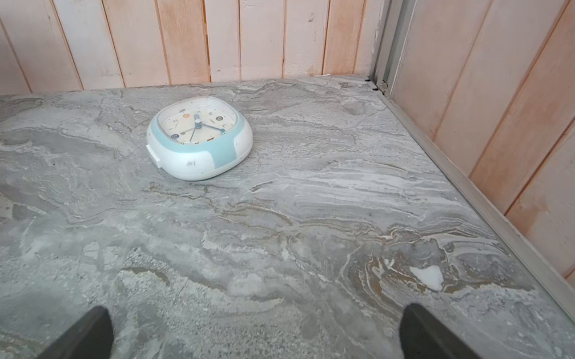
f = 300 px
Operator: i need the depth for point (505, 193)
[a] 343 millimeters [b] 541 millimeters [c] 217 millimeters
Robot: a
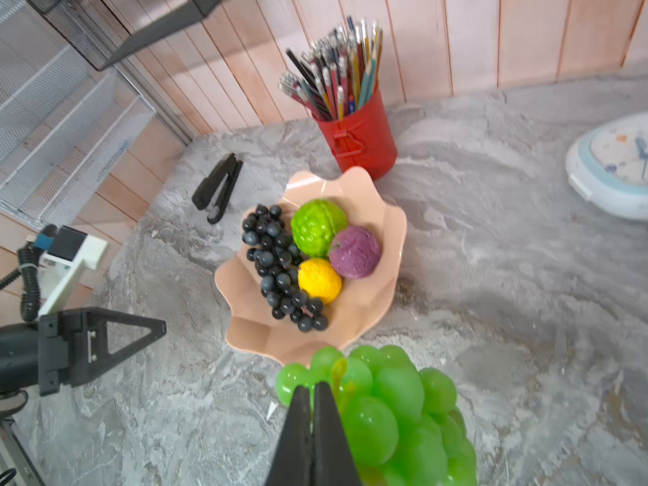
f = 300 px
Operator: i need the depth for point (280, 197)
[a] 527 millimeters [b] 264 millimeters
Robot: a
